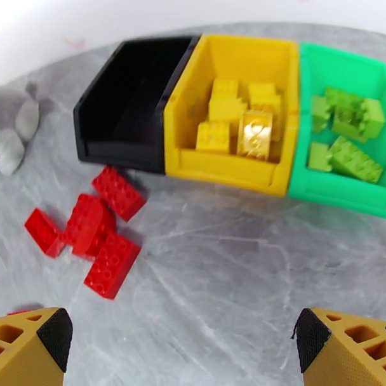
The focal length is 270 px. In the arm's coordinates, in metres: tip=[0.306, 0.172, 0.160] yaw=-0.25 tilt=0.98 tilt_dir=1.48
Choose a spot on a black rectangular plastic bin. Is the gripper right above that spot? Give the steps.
Black rectangular plastic bin: at (117, 108)
Going straight down, the gripper lands at: (224, 324)
Error right in the picture ≈ -0.122 m
Error up in the picture ≈ 0.269 m
Picture right, in the arm's axes = (cos(yaw), sin(yaw)) = (cos(-0.25), sin(-0.25)) = (0.969, -0.247)
Picture up, in the arm's axes = (-sin(yaw), cos(yaw)) = (0.247, 0.969)
Move = error right * picture right + error up * picture up = -0.122 * (0.969, -0.247) + 0.269 * (0.247, 0.969) = (-0.052, 0.291) m
Goal = tip + move = (0.306, 0.172) + (-0.052, 0.291) = (0.254, 0.463) m
Distance to move = sqrt((-0.052)^2 + 0.291^2) = 0.296 m
Lined up (within 0.02 m)? 0.296 >= 0.02, so no
